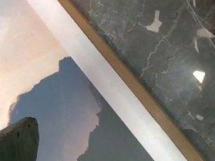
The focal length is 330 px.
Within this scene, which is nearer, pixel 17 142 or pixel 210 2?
pixel 17 142

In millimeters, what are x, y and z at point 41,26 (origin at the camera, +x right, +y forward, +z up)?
(-37, 193, 31)

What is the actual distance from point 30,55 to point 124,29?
0.063 metres

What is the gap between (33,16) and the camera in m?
0.194

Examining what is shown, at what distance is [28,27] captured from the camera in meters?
0.198

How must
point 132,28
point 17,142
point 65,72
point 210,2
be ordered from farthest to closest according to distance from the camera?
point 65,72, point 132,28, point 210,2, point 17,142

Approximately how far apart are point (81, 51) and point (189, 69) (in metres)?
0.060

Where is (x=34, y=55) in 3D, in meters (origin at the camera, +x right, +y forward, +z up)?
(-0.043, 0.201, 0.015)

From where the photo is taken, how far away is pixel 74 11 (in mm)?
182

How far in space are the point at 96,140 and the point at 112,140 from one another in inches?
0.43

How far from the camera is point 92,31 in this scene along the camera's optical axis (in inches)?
7.07

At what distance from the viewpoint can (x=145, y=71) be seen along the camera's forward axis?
0.173 metres

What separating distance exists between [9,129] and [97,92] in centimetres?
6.8

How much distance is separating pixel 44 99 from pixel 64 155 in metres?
0.037

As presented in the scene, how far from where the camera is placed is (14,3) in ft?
0.650

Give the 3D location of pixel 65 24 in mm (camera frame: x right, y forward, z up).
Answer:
(-22, 185, 30)

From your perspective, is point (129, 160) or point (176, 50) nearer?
point (176, 50)

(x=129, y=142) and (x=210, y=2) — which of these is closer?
(x=210, y=2)

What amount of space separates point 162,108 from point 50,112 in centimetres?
7.2

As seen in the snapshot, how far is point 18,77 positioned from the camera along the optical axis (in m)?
0.211

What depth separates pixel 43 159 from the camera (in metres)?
0.220

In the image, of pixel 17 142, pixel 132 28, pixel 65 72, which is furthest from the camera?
pixel 65 72

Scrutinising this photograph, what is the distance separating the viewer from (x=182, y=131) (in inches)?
6.75
